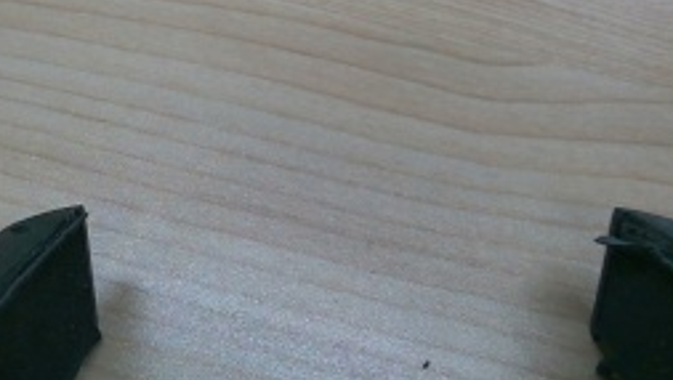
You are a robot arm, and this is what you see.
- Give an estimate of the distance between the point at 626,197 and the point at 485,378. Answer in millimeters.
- 47 mm
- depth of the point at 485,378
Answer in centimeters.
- 9.7 cm
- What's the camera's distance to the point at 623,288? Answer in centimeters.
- 8.1 cm
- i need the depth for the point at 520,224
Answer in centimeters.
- 11.1 cm
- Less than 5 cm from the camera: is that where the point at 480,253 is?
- no
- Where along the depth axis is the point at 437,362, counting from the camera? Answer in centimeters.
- 9.8 cm
